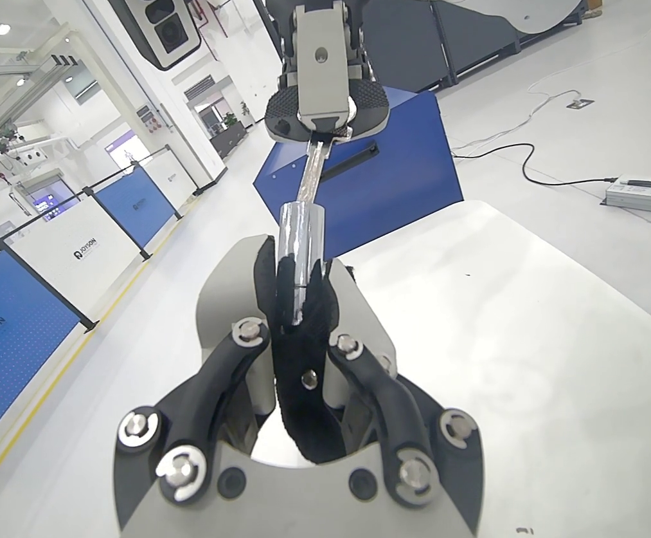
**Question:** Let me know the depth of point column 578, row 148.
**Answer:** around 1.66 meters

**Question:** Let me know the depth of point column 555, row 533.
**Answer:** around 0.22 meters

**Question:** Let me know the depth of point column 401, row 284.
**Answer:** around 0.53 meters

**Question:** Let me know the depth of point column 175, row 376.
**Answer:** around 1.67 meters

**Question:** Let me know the depth of point column 603, row 277.
**Answer:** around 1.05 meters

**Question:** Let me know the depth of point column 151, row 256.
**Answer:** around 4.21 meters

**Question:** Is it more than 11 meters from the camera to point column 61, row 86? True or false?
**Answer:** false

